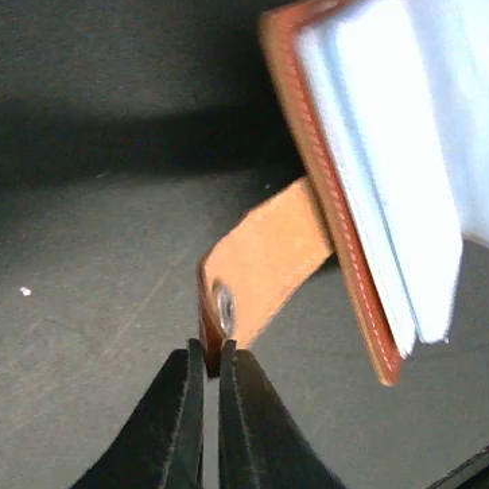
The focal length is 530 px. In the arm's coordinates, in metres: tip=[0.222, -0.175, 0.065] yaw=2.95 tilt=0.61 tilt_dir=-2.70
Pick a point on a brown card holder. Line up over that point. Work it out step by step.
Brown card holder: pixel (284, 239)
Going straight down, the gripper lands at: (108, 293)
Error right in the image ≈ 0.033 m
Error up in the image ≈ 0.019 m
Image right, in the arm's axes = (cos(yaw), sin(yaw)) = (cos(2.95), sin(2.95)) = (-0.982, 0.190)
Image up, in the arm's axes = (-sin(yaw), cos(yaw)) = (-0.190, -0.982)
Move = error right * image right + error up * image up = 0.033 * (-0.982, 0.190) + 0.019 * (-0.190, -0.982) = (-0.036, -0.012) m
New position = tip + move = (0.222, -0.175) + (-0.036, -0.012) = (0.186, -0.187) m
Length of the move = sqrt((-0.036)^2 + (-0.012)^2) = 0.038 m
Lined up before the move (within 0.02 m)? 0.038 >= 0.02, so no
